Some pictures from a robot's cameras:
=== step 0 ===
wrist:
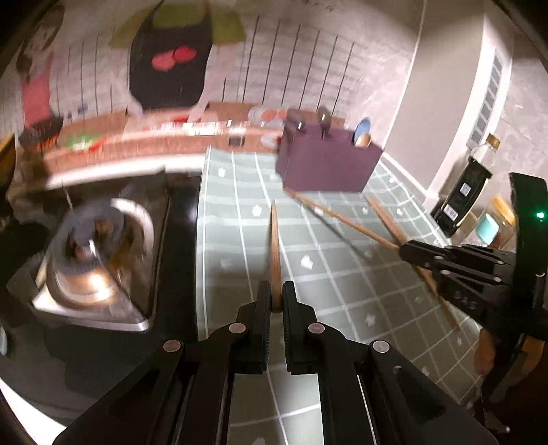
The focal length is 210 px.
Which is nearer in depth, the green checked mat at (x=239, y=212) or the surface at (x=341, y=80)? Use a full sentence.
Of the green checked mat at (x=239, y=212) and the surface at (x=341, y=80), the camera is closer to the green checked mat at (x=239, y=212).
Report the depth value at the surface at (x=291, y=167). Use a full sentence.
The surface at (x=291, y=167) appears at a camera distance of 333 millimeters.
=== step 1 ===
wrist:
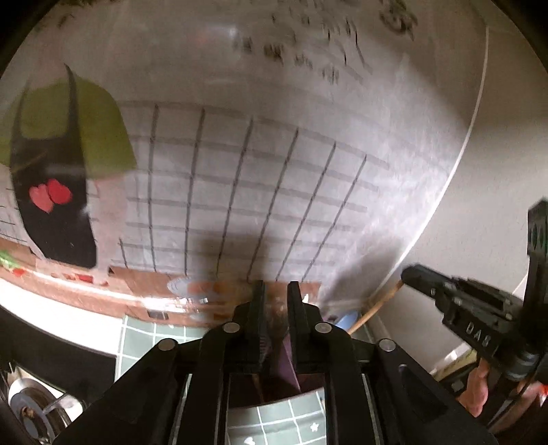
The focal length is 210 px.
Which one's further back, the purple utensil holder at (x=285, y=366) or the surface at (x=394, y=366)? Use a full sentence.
Between the purple utensil holder at (x=285, y=366) and the surface at (x=394, y=366), the one lying at greater depth is the purple utensil holder at (x=285, y=366).
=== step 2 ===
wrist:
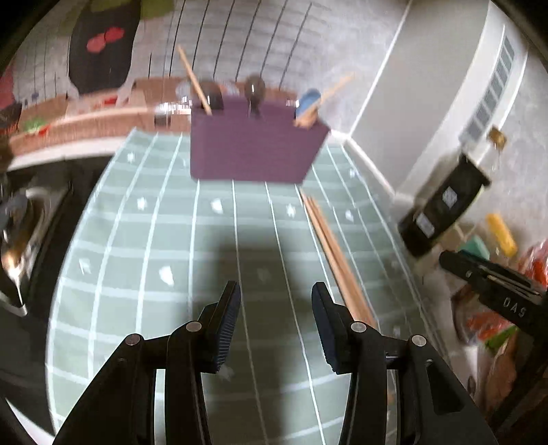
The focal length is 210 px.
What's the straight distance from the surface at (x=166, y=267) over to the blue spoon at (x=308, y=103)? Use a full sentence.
From the surface at (x=166, y=267) to the blue spoon at (x=308, y=103) it is 300 millimeters.
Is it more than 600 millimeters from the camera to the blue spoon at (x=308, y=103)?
no
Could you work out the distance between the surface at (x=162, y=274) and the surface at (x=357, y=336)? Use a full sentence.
The actual distance between the surface at (x=162, y=274) and the surface at (x=357, y=336) is close to 183 millimeters.
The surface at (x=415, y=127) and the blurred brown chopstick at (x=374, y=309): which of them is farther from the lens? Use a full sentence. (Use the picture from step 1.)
Between the surface at (x=415, y=127) and the blurred brown chopstick at (x=374, y=309), the object deeper in the scene is the blurred brown chopstick at (x=374, y=309).
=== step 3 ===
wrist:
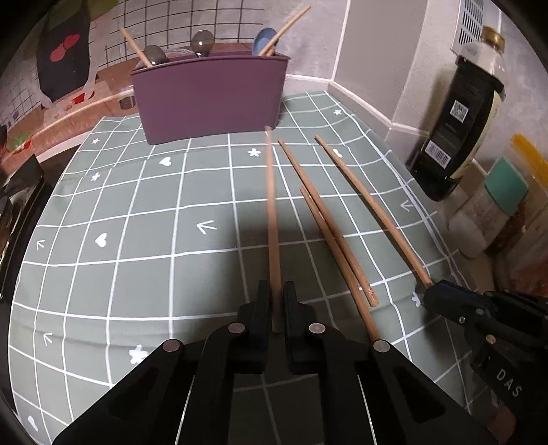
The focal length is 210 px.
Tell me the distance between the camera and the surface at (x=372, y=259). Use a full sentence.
The camera is separated from the surface at (x=372, y=259) by 154 millimeters.
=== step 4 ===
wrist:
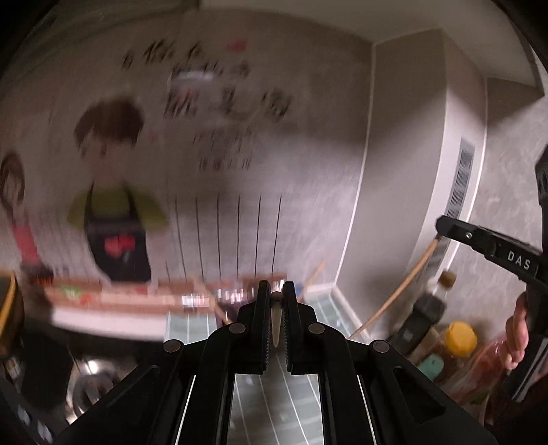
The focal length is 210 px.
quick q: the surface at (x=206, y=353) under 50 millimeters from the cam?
no
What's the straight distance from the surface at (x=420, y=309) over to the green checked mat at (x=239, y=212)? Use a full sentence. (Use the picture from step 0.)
Measured point to point, the surface at (x=420, y=309) and the green checked mat at (x=239, y=212) are 294 millimeters apart.
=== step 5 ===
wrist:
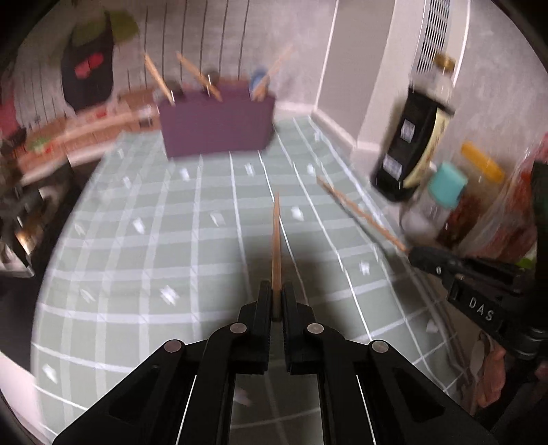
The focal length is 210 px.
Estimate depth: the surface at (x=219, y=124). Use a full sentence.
The z-distance from the camera to the surface at (x=219, y=124) is 292 millimeters.
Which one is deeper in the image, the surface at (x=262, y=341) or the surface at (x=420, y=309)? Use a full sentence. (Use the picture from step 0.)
When the surface at (x=420, y=309) and the surface at (x=262, y=341) are compared by camera distance, the farther is the surface at (x=420, y=309).
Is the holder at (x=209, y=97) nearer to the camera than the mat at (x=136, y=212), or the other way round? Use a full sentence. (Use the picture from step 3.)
Depth-wise, of the mat at (x=136, y=212) and the holder at (x=209, y=97), the nearer is the mat.
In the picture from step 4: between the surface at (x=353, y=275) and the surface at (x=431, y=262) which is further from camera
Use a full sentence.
Given the surface at (x=353, y=275) and the surface at (x=431, y=262), the farther one from the lens is the surface at (x=353, y=275).
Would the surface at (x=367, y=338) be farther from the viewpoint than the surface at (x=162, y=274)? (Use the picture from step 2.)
no
